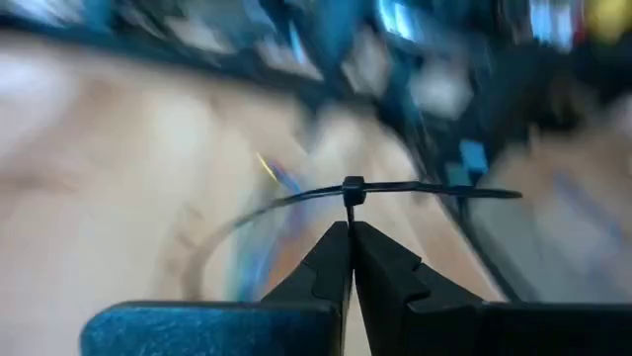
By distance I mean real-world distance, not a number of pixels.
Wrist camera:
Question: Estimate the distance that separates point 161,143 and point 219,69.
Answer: A straight line from point 161,143 to point 219,69 would be 17.2 cm long.

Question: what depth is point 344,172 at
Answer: The camera sees point 344,172 at a depth of 29.9 cm.

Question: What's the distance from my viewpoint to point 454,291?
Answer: Point 454,291 lies at roughly 6.1 cm from the camera.

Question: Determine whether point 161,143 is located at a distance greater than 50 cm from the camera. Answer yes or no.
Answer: no

